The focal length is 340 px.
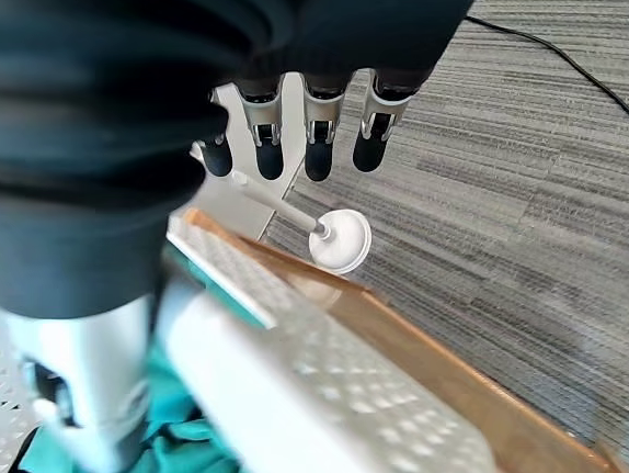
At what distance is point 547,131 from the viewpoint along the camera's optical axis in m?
0.56

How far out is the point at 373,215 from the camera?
684 mm

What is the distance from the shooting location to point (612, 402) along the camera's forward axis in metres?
0.44

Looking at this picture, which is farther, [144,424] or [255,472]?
[144,424]

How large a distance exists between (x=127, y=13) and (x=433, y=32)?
0.196 ft

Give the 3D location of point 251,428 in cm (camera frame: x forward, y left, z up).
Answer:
(7.9, 1.5, -4.5)

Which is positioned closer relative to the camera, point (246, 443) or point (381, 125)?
point (246, 443)

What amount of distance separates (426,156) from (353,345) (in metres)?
0.61

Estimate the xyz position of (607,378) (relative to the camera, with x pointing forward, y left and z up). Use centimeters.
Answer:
(44.5, -36.1, -17.5)

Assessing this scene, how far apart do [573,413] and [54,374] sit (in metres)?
0.57

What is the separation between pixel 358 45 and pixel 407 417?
8.6 centimetres

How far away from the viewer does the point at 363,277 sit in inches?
25.85

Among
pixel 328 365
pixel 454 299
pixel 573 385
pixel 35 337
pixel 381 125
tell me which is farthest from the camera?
pixel 454 299

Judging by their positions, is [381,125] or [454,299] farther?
[454,299]

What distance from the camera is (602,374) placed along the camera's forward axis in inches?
17.65

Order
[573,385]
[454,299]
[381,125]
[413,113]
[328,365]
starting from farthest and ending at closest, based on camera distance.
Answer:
[413,113] > [454,299] > [573,385] > [381,125] > [328,365]

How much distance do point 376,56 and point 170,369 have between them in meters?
0.14

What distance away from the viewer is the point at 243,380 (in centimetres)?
8.2

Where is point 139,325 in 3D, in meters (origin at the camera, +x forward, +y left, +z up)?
(0.080, 0.042, -0.022)

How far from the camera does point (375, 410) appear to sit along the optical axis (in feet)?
0.27

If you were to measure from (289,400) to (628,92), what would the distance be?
672 mm

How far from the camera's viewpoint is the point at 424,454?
0.259ft

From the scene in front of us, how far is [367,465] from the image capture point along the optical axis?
2.75 inches
